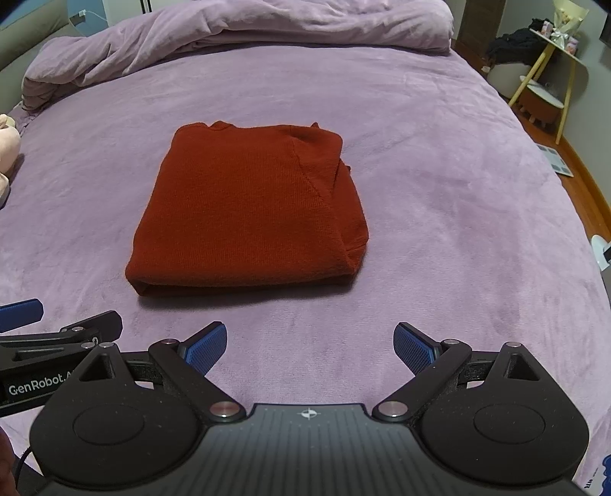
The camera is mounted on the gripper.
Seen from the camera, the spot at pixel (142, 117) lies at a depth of 44.5 centimeters.
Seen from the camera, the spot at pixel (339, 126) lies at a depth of 39.3 centimeters.
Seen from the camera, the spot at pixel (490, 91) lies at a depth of 51.2 centimeters.
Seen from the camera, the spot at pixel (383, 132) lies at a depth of 38.6 centimeters.
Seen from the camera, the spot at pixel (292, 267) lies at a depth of 23.4 centimeters.
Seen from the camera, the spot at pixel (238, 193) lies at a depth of 25.9 centimeters.
